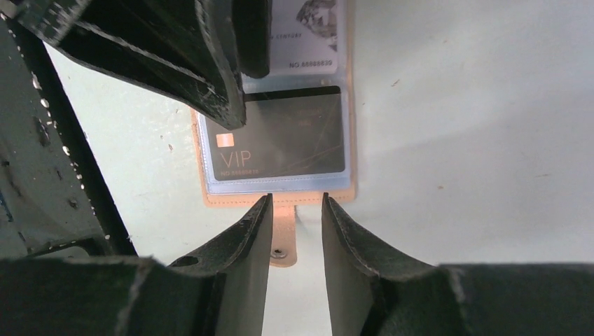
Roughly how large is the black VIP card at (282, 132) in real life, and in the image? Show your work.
Physical size ≈ 8.6 cm
Endpoints: (209, 139), (343, 128)
Size in pixels = √((343 − 209)² + (139 − 128)²) = 134 px
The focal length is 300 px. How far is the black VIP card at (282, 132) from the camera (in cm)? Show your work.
Distance from the camera = focal length × physical size ÷ size in pixels = 300 × 8.6 ÷ 134 = 19.3 cm
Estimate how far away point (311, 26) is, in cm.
17.2
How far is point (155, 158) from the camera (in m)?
0.207
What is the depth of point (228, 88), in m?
0.126
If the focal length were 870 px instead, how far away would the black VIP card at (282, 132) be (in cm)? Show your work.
Distance from the camera = focal length × physical size ÷ size in pixels = 870 × 8.6 ÷ 134 = 55.8 cm
